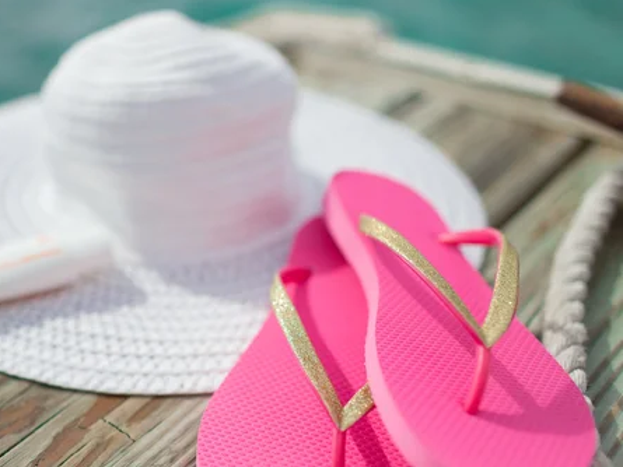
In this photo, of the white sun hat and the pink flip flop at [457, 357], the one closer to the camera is the pink flip flop.
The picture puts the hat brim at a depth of 696 millimeters.
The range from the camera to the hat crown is 685 millimeters.
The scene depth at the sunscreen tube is 673 millimeters.
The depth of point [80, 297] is 693 millimeters.
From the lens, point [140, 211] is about 710 millimeters away.
